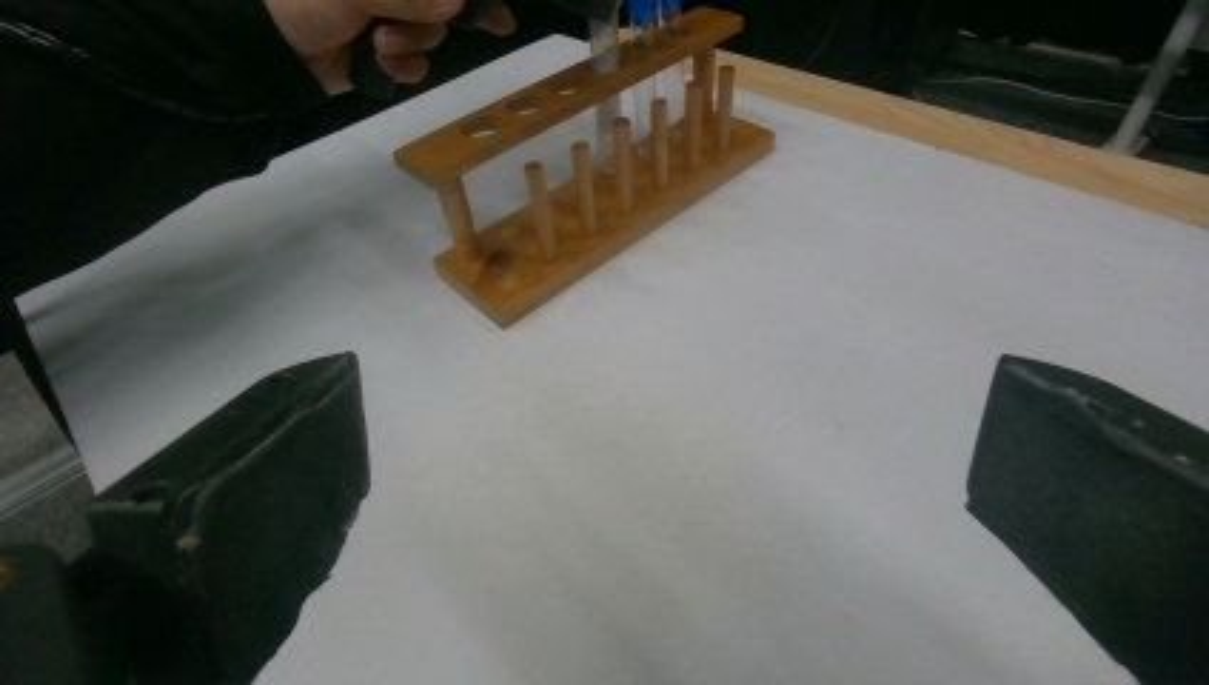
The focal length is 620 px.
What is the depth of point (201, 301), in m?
0.379
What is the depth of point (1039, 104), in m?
1.620
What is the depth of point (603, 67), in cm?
35.0
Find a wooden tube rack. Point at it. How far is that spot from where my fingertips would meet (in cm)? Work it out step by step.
Where the fingertips would meet: at (652, 378), depth ≈ 11.2 cm
Wooden tube rack: at (508, 264), depth ≈ 35.1 cm
Ahead = object depth - fingertip depth = 35.1 - 11.2 = 23.9 cm
Right of the fingertips ≈ -6.2 cm
Down from the fingertips ≈ -5.1 cm
Distance = √(ahead² + right² + down²) = √(23.9² + (-6.2)² + (-5.1)²) = 25.2 cm
